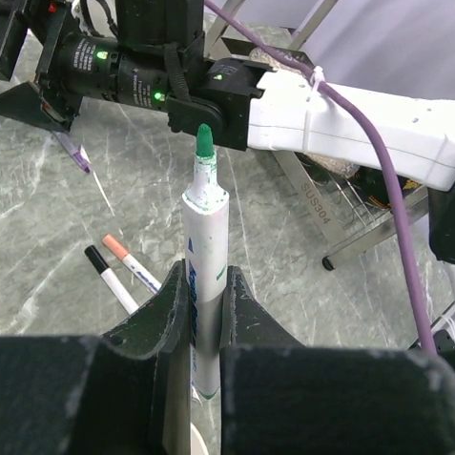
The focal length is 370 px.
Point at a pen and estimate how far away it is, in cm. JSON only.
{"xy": [72, 149], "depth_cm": 42.7}
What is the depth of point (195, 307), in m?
0.12
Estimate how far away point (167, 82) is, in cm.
33.6
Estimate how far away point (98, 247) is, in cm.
39.8
